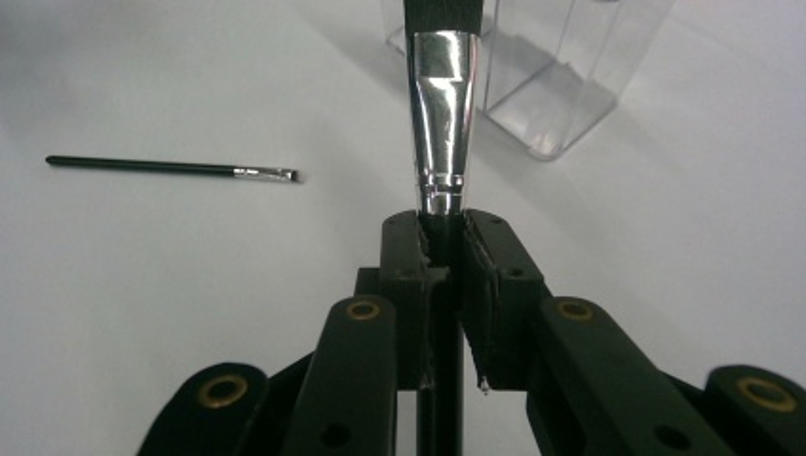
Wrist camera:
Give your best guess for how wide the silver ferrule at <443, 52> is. 1.3 cm
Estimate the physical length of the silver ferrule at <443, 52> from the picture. 4.0 cm
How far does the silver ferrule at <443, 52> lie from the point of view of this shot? 8.9 cm
